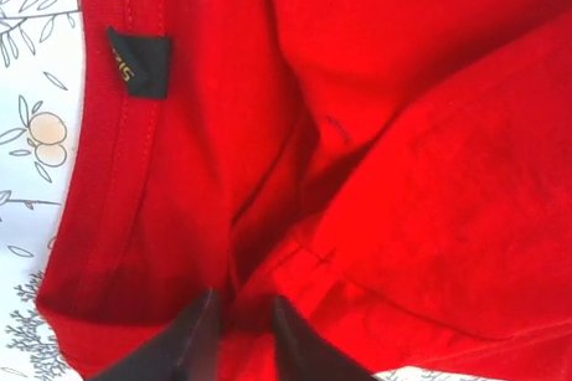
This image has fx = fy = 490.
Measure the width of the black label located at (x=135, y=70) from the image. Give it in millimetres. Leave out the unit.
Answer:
14
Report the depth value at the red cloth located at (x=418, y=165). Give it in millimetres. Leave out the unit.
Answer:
153
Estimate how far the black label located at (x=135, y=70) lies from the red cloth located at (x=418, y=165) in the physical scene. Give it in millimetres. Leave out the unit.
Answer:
90
